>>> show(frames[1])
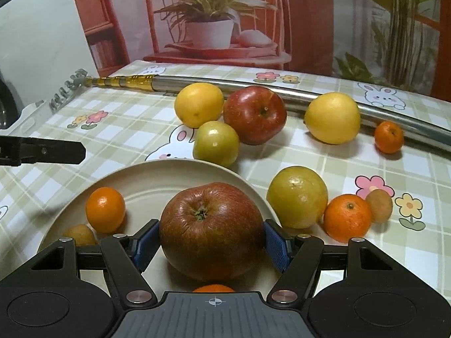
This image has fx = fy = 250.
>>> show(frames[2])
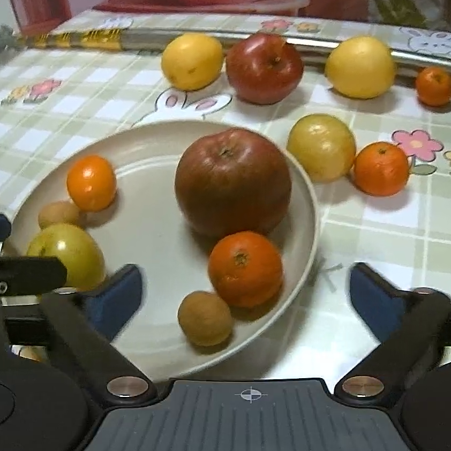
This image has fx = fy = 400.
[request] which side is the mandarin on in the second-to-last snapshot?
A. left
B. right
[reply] A.
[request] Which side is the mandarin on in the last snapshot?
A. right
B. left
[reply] A.
